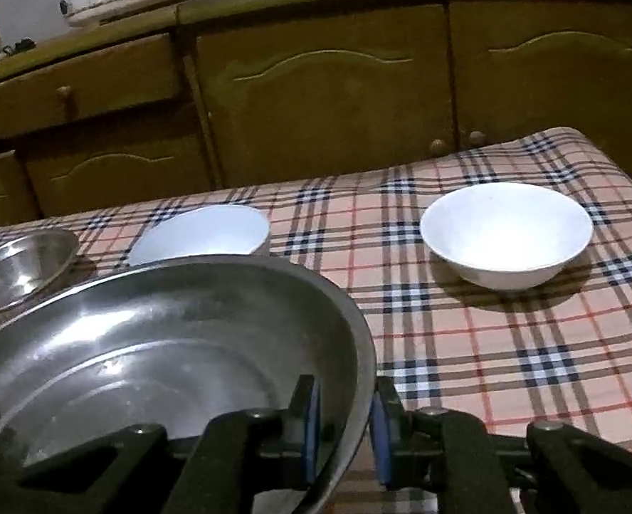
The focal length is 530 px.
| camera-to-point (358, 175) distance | 705 millimetres |
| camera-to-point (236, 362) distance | 202 millimetres |
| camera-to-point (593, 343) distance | 360 millimetres |
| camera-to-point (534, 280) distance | 398 millimetres |
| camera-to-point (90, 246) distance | 630 millimetres |
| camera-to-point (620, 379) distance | 324 millimetres |
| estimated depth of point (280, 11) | 692 millimetres |
